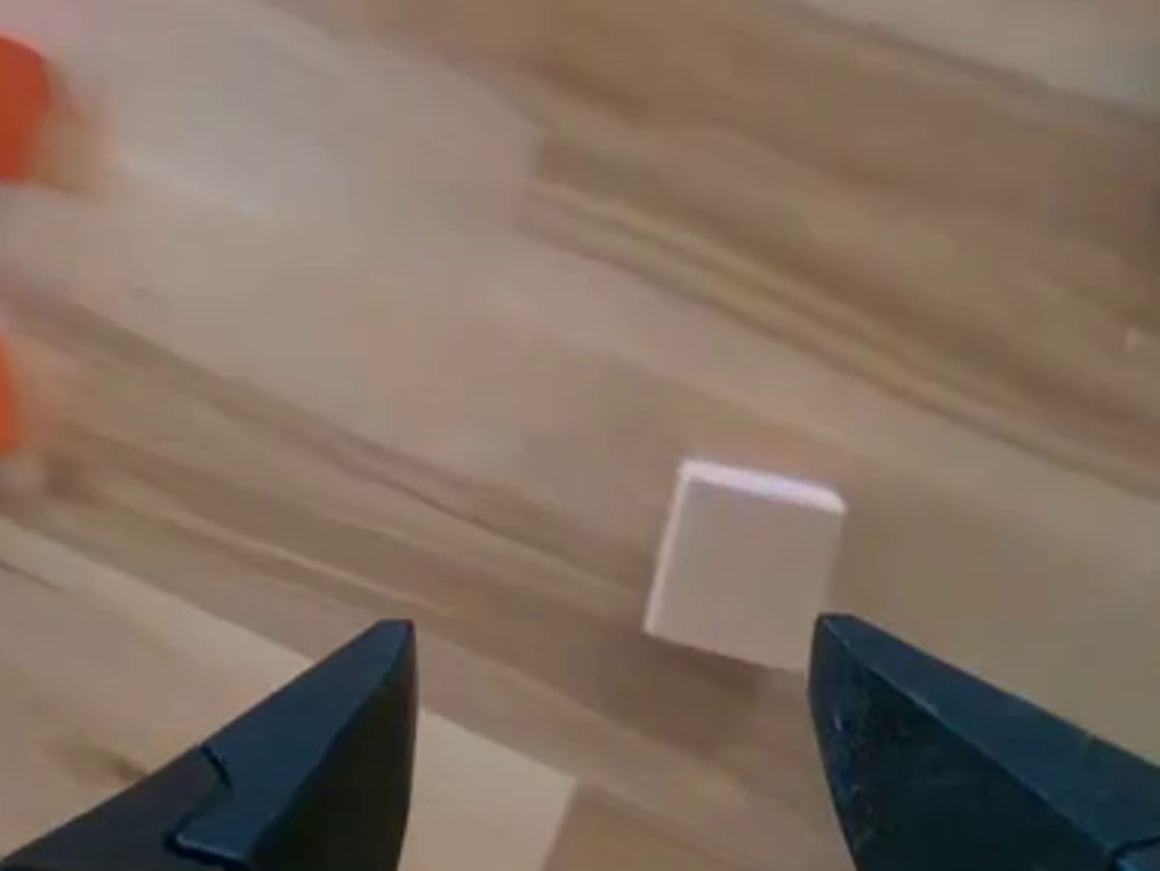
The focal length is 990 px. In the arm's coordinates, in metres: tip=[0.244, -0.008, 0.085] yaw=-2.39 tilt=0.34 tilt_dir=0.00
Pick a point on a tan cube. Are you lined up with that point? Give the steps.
Tan cube: at (745, 559)
Spot straight below the gripper: (690, 540)
Gap right in the image ≈ 0.009 m
Gap up in the image ≈ -0.003 m
Image right, in the arm's axes = (cos(yaw), sin(yaw)) = (cos(-2.39), sin(-2.39)) = (-0.731, -0.683)
Image up, in the arm's axes = (-sin(yaw), cos(yaw)) = (0.683, -0.731)
Move = gap right * image right + gap up * image up = 0.009 * (-0.731, -0.683) + (-0.003) * (0.683, -0.731) = (-0.009, -0.004) m
Target = tip + move = (0.244, -0.008) + (-0.009, -0.004) = (0.235, -0.012) m
Length of the move = sqrt((-0.009)^2 + (-0.004)^2) = 0.010 m
Lined up (within 0.02 m)? 0.010 < 0.02, so yes
